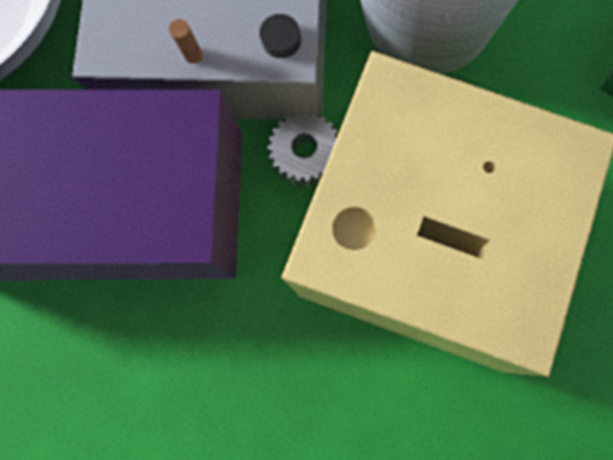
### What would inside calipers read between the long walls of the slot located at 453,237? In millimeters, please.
7 millimeters

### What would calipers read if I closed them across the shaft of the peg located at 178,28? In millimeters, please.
7 millimeters

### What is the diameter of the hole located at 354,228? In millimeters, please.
14 millimeters

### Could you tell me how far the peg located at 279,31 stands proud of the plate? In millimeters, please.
7 millimeters

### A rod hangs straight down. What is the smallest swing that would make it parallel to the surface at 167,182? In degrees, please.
90°

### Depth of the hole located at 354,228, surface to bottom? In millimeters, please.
7 millimeters

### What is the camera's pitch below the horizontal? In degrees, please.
79°

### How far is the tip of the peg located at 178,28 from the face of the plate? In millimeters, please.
22 millimeters

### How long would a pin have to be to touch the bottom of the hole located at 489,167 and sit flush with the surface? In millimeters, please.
5 millimeters

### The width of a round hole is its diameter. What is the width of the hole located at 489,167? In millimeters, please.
4 millimeters

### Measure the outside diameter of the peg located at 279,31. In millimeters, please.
15 millimeters

